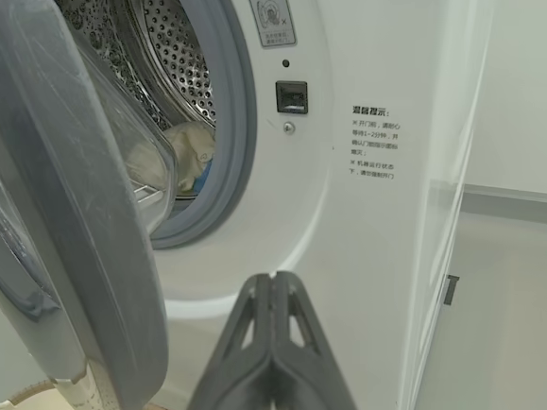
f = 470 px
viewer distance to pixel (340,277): 36 cm
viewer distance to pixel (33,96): 15 cm
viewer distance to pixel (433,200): 33 cm
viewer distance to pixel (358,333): 39 cm
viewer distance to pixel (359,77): 27 cm
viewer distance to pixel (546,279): 83 cm
